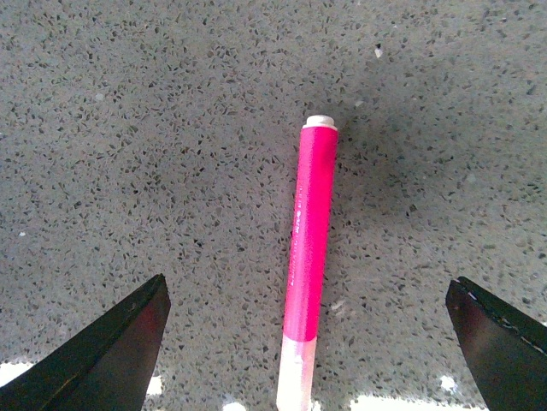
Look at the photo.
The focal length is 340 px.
quick check: the pink pen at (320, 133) left or right of the tool tip
A: left
B: right
B
For pointing straight at the pink pen, is the needed shift up or down in the camera frame?
A: down
B: up
B
If the gripper moves 26 millimeters in the direction it points, is it still short of the pink pen, or not?
A: Yes
B: No
A
